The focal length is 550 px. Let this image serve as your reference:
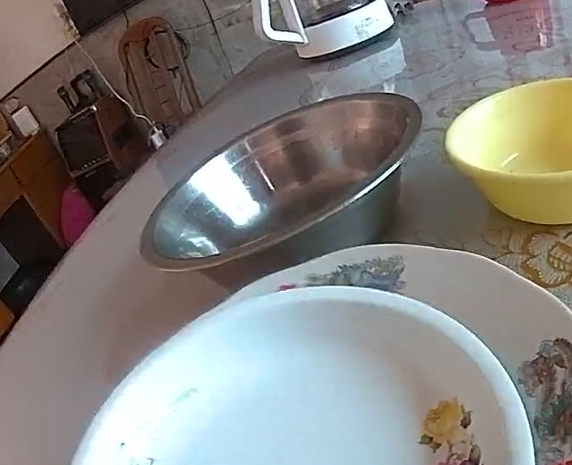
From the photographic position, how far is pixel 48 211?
2.88m

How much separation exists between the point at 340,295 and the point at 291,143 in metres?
0.19

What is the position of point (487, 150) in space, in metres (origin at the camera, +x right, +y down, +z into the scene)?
(0.111, -0.049, 0.294)

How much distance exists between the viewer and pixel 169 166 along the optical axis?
62.3cm

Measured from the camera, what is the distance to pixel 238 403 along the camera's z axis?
0.21 m

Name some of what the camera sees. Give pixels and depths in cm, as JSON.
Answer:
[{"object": "steel bowl", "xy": [279, 174], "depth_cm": 37.5}, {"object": "yellow bowl", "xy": [557, 147], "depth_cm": 29.5}]

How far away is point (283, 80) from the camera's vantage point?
709 mm

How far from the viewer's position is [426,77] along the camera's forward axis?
0.50m

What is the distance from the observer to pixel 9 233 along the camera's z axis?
9.849 ft

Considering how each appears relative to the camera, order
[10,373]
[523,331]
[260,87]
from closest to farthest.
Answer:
[523,331] → [10,373] → [260,87]

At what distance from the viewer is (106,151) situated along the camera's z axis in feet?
8.44

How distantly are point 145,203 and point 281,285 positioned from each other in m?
0.36

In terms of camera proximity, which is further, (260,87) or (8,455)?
(260,87)

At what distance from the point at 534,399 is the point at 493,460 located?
0.076ft

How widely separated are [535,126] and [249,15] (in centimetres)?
207.9

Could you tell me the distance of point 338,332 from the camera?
0.20 meters

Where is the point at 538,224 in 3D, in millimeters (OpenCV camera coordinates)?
(127, -7, 260)

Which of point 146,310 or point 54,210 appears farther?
point 54,210
